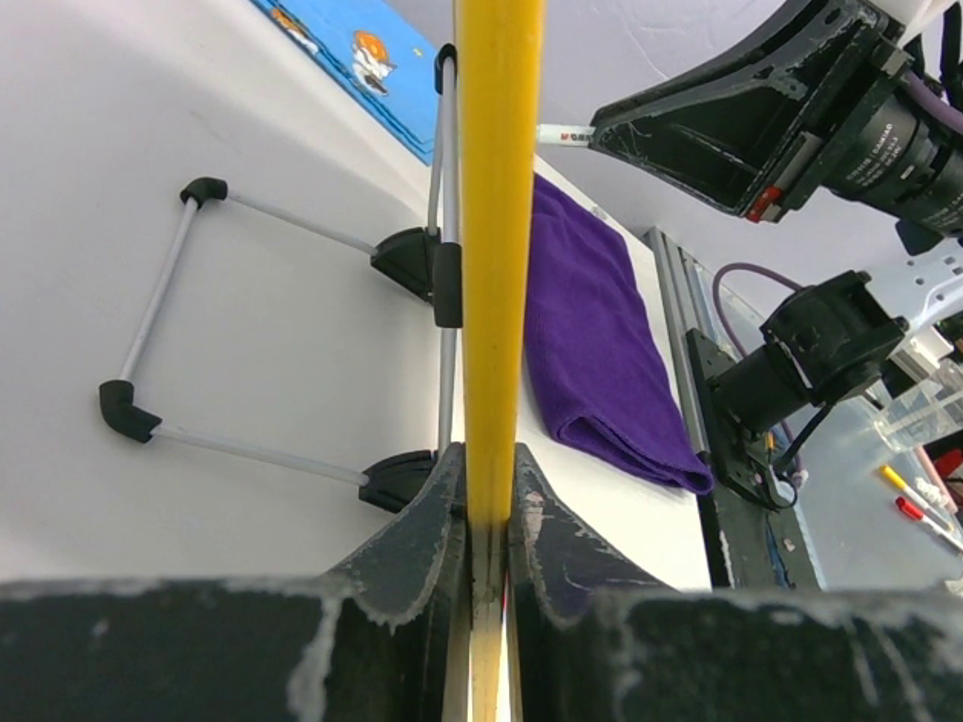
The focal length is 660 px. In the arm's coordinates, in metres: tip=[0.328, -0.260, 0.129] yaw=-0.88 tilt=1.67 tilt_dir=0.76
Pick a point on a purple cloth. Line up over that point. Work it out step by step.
Purple cloth: pixel (598, 374)
Where the gripper would land: (273, 651)
Offset right in the image ≈ 0.170 m
Offset up in the image ≈ 0.226 m
Image right, in the arm's axes = (cos(yaw), sin(yaw)) = (cos(-0.88), sin(-0.88)) = (0.637, -0.771)
Image up, in the arm's axes = (-sin(yaw), cos(yaw)) = (0.771, 0.637)
Move = offset right × image right + offset up × image up = 0.170 × (0.637, -0.771) + 0.226 × (0.771, 0.637) = (0.283, 0.013) m
Target = tip + move = (0.328, -0.260) + (0.283, 0.013) = (0.611, -0.247) m
Length of the move = √(0.283² + 0.013²) = 0.283 m
Already lined up (within 0.02 m)? 0.283 ≥ 0.02, so no
